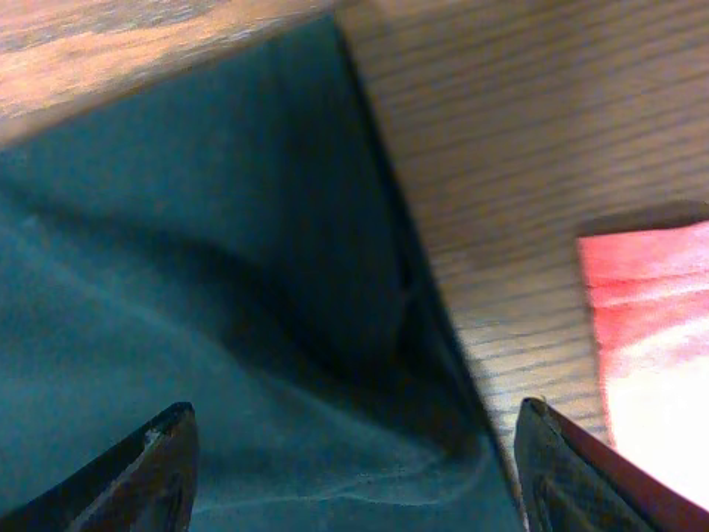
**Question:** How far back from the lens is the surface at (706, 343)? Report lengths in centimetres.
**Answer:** ~12.4cm.

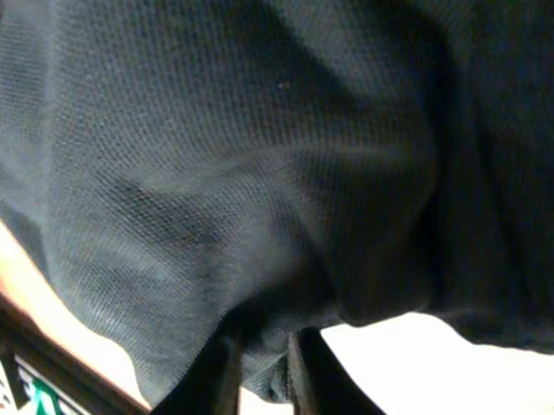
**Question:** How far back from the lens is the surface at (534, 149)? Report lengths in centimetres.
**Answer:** ~6.8cm.

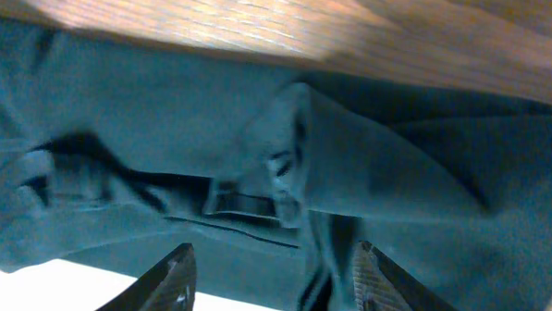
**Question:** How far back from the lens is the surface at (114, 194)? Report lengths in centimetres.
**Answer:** ~16.8cm.

